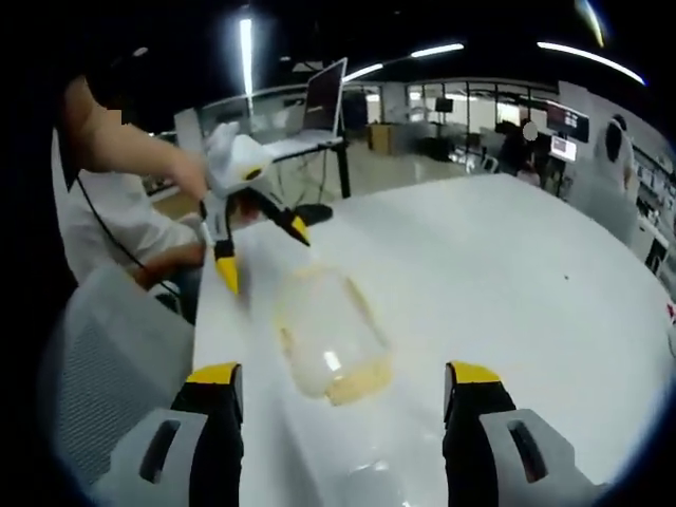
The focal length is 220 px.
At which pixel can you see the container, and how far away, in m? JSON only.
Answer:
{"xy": [327, 338], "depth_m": 0.242}

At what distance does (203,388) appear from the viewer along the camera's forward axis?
0.237 ft

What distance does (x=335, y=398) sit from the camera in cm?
18.3

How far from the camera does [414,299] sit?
27.7 cm

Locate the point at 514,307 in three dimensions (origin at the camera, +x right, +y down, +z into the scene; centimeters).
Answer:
(23.9, 6.6, 23.5)

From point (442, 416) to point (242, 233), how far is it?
1.630ft

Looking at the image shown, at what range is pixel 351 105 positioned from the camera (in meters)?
4.537

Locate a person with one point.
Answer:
[106, 211]

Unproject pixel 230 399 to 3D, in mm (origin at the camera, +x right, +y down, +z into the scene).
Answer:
(-45, 57, 70)

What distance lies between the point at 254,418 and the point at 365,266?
258 millimetres

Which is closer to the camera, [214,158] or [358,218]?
[214,158]

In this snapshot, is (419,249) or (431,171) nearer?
(419,249)

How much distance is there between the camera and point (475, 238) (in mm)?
381

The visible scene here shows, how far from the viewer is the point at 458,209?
0.486m

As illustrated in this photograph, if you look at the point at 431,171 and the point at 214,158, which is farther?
the point at 431,171

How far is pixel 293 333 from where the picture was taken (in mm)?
251

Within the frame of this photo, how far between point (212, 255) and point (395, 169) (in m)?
3.709

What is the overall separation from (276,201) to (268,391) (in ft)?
0.815

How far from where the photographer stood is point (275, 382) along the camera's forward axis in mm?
198
